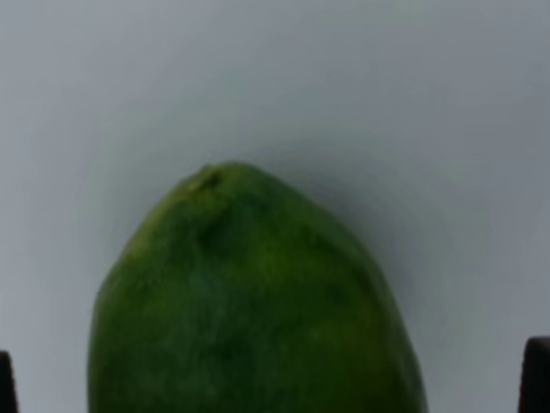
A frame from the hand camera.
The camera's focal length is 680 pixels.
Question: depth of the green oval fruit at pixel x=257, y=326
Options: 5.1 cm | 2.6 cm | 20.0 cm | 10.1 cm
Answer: 10.1 cm

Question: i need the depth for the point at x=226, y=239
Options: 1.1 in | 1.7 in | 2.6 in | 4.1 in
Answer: 4.1 in

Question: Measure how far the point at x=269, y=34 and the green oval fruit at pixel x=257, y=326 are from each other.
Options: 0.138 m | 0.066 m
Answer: 0.066 m

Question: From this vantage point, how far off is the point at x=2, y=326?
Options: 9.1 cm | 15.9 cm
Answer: 15.9 cm

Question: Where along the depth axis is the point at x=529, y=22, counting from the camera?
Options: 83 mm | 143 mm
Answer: 143 mm

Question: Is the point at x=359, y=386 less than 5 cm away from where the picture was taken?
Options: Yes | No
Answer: No

